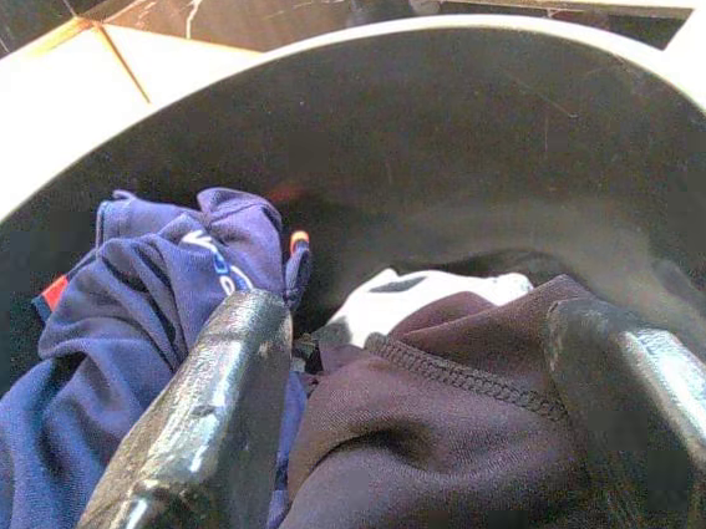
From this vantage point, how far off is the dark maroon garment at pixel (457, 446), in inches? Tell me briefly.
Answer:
The camera sees the dark maroon garment at pixel (457, 446) at a depth of 4.0 in.
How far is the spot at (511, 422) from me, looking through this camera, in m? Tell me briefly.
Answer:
The spot at (511, 422) lies at roughly 0.102 m from the camera.
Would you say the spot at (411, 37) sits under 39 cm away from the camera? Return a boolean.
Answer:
true
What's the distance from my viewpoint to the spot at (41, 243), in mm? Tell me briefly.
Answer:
The z-distance from the camera to the spot at (41, 243) is 252 mm.
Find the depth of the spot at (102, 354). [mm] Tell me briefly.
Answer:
The distance from the camera to the spot at (102, 354) is 171 mm.
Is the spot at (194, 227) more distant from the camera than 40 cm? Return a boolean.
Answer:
false
